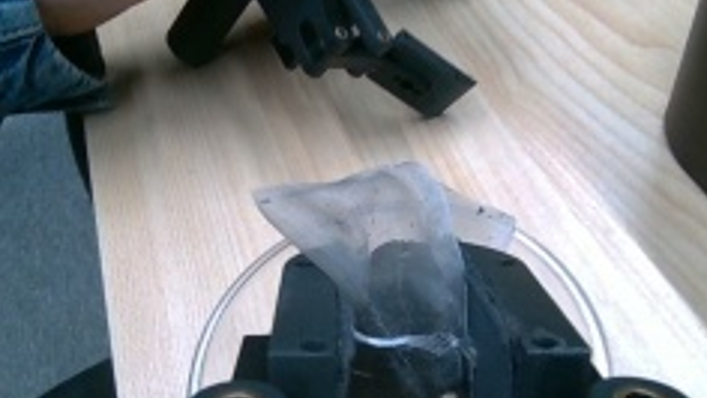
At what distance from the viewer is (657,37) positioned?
0.298m

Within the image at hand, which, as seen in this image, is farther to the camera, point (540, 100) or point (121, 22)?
point (121, 22)

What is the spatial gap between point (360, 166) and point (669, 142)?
0.393 feet

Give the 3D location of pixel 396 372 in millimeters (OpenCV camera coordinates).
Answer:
(6, 24, 88)

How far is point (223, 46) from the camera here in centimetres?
34.3

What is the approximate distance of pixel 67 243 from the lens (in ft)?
4.356

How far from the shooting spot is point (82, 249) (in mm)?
1309

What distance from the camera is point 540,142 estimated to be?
26.5 centimetres

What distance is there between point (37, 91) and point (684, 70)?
0.843 ft

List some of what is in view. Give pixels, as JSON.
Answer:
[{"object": "clear tea bag", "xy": [399, 297]}, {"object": "glass dish", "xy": [226, 321]}]

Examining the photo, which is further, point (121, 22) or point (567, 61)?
point (121, 22)

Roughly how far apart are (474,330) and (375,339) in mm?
13

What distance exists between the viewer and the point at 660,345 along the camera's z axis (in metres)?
0.201

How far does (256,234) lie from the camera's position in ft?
0.839

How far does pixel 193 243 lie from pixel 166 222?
0.018 metres

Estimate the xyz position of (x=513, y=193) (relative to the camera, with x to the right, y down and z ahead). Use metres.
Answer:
(0.061, -0.002, 0.250)

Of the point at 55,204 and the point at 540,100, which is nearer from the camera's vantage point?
the point at 540,100

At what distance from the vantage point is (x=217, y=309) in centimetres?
23.5
